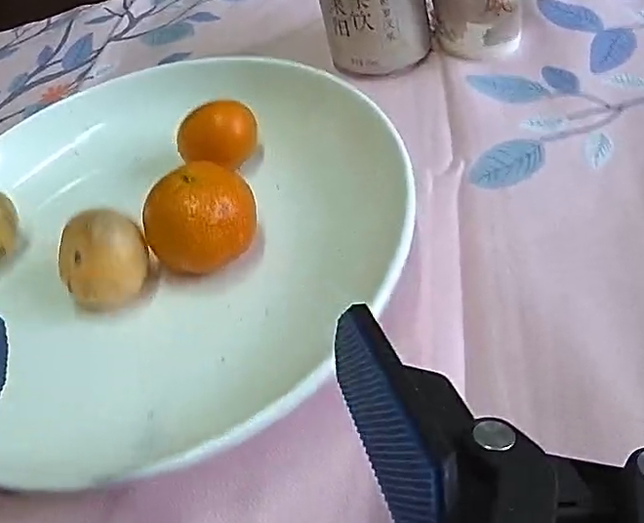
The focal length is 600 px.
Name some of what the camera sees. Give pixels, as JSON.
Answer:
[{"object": "white plate", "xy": [268, 402]}]

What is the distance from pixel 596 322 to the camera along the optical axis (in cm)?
20.4

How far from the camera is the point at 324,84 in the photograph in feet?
0.95

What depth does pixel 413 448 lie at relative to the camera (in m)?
0.09

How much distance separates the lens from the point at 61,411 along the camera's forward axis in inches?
8.38

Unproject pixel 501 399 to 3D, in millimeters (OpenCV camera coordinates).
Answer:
(62, 48, 197)

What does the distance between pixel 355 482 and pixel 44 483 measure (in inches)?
3.82

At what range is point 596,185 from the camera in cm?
24.4

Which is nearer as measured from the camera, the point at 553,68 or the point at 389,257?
the point at 389,257

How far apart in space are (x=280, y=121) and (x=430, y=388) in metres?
0.23

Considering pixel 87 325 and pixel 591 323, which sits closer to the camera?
pixel 591 323

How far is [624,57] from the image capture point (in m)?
0.30

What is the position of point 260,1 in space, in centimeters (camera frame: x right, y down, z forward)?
(-4.4, -20.4, 44.1)

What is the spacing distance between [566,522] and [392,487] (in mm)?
29

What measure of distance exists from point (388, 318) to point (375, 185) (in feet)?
0.18

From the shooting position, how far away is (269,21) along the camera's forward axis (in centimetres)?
41.7

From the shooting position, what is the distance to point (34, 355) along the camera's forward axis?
0.770 feet

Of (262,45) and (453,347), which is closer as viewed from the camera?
(453,347)
